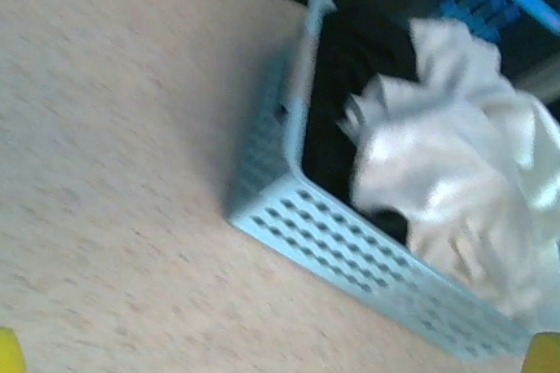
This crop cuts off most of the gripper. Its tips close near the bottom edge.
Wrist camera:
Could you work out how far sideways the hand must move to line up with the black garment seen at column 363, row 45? 7.0 cm to the right.
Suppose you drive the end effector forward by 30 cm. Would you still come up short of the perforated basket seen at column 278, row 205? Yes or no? No.
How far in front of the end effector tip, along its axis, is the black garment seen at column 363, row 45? 32.9 cm.
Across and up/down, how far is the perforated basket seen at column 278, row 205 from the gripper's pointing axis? 0.4 cm to the right and 9.3 cm down.
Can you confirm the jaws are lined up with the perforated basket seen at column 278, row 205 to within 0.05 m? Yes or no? No.
